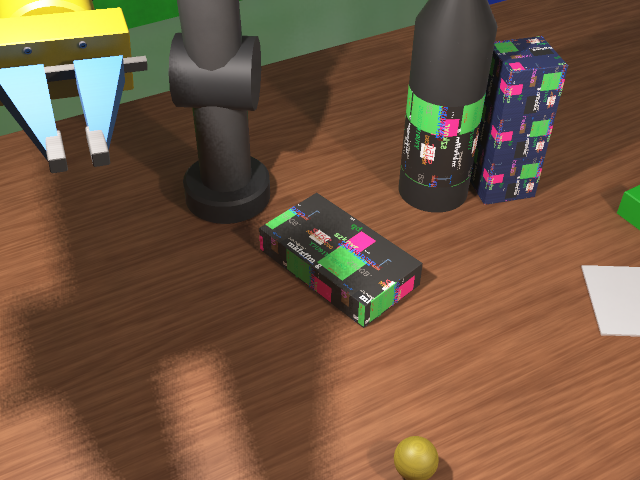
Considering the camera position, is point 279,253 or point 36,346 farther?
point 279,253

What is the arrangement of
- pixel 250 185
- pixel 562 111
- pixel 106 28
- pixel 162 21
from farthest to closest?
pixel 162 21
pixel 562 111
pixel 250 185
pixel 106 28

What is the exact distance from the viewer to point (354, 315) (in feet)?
2.773

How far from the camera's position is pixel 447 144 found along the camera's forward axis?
912 millimetres

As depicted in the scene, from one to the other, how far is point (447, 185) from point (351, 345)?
0.248 m

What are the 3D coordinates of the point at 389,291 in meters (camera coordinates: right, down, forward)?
(0.074, 0.055, 0.844)

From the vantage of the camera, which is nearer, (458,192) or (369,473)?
(369,473)

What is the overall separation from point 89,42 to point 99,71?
0.021 meters

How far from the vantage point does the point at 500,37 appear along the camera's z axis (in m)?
1.303

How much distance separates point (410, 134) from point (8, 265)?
19.20 inches

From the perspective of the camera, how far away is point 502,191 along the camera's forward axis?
98.5 centimetres

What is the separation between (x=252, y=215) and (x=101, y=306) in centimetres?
21.2

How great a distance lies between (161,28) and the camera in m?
3.146

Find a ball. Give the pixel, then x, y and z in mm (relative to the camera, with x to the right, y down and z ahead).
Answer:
(416, 458), at (84, 190, 689)

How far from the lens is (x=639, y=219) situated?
955 mm

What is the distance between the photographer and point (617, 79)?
121.3 cm

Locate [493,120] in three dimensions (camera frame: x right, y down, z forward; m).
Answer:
(0.203, -0.139, 0.927)

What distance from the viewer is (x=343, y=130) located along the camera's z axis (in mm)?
1108
